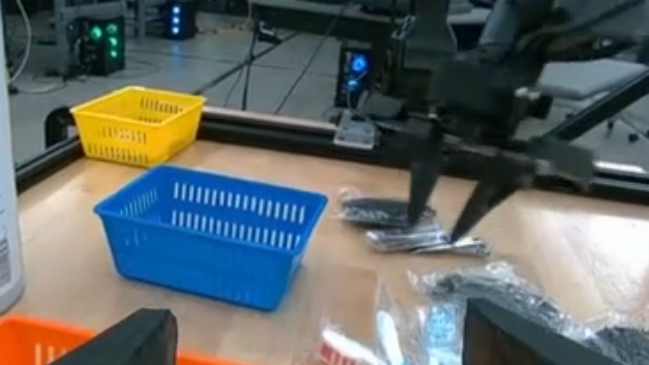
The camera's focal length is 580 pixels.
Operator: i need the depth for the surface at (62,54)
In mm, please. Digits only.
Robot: 3324
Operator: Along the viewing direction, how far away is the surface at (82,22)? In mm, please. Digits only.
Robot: 3354
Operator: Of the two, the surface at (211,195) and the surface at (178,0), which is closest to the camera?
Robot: surface at (211,195)
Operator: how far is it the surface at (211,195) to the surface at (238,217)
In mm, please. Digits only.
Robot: 30
